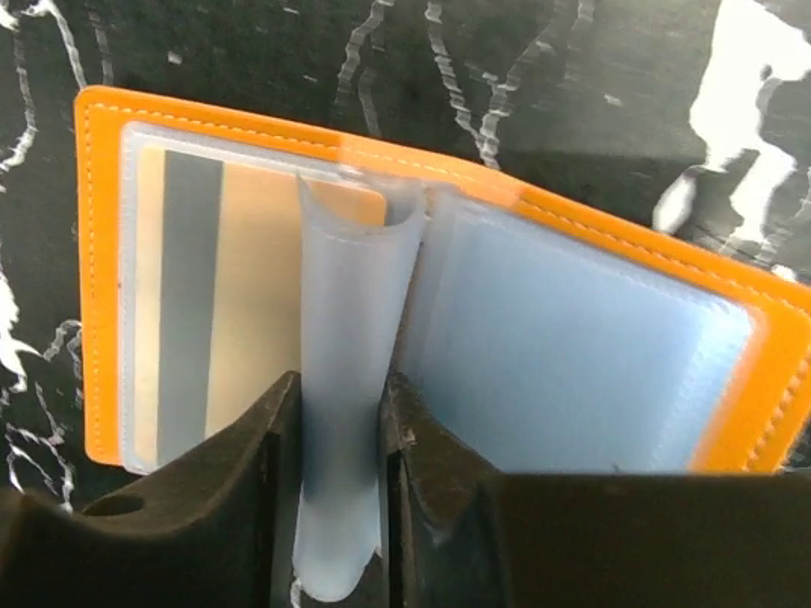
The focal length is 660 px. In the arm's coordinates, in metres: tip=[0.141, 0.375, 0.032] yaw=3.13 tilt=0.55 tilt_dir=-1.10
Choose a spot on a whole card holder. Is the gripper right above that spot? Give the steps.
Whole card holder: pixel (333, 256)
Where the gripper would land: (338, 386)
Gap right in the picture: about 0.004 m
Gap up in the picture: about 0.035 m
Picture right, in the arm's axes = (cos(yaw), sin(yaw)) = (cos(3.13), sin(3.13)) = (-1.000, 0.012)
Picture up, in the arm's axes = (-sin(yaw), cos(yaw)) = (-0.012, -1.000)
Move = gap right * picture right + gap up * picture up = 0.004 * (-1.000, 0.012) + 0.035 * (-0.012, -1.000) = (-0.004, -0.035) m
Goal = tip + move = (0.141, 0.375) + (-0.004, -0.035) = (0.137, 0.340) m
Length of the move = sqrt((-0.004)^2 + (-0.035)^2) = 0.035 m
Lined up (within 0.02 m)? 0.035 >= 0.02, so no
